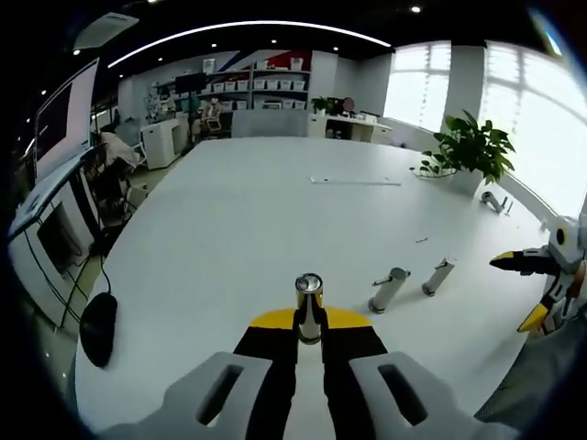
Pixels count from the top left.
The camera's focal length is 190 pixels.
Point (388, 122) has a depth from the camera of three thousand two hundred seventy-nine millimetres.
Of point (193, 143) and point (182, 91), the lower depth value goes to point (182, 91).
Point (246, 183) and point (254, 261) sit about two hundred sixty-four millimetres from each other.
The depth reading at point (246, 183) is four hundred sixty-two millimetres.
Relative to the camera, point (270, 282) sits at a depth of two hundred thirty-seven millimetres.
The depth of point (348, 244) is three hundred eleven millimetres.
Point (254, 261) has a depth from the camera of two hundred sixty-two millimetres.
